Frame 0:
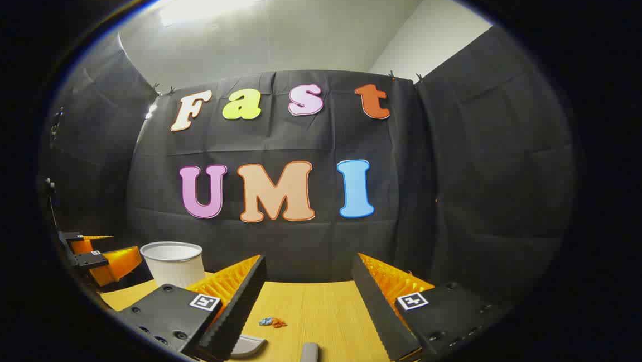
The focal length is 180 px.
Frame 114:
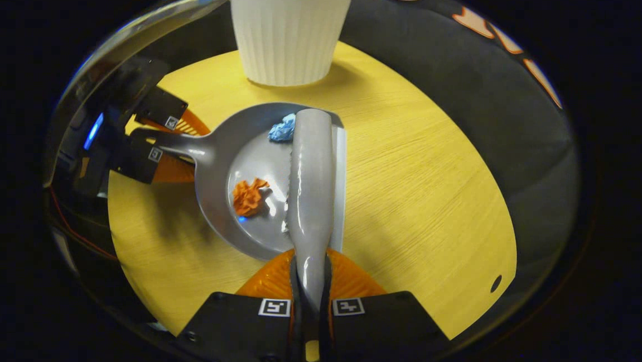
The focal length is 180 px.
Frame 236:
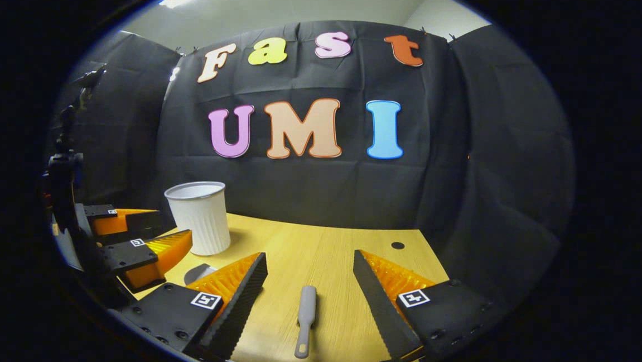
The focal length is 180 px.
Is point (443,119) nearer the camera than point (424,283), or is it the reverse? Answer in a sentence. Point (424,283) is the nearer one.
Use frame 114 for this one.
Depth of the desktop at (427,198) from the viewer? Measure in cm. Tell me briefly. Looks like 25.2 cm.
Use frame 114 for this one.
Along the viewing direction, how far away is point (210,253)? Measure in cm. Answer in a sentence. It's 19.0 cm away.
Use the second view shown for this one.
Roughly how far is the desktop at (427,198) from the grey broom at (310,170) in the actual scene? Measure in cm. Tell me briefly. About 21.6 cm.
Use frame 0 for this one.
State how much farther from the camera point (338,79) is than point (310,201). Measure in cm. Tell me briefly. by 15.6 cm
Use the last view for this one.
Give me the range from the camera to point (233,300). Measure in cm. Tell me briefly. 6.7 cm.
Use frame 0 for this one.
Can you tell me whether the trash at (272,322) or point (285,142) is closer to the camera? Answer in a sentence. The trash at (272,322) is closest.
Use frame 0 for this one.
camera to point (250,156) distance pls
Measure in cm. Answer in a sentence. That's 86.8 cm.
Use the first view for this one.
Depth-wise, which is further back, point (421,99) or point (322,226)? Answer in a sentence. Point (421,99) is further.
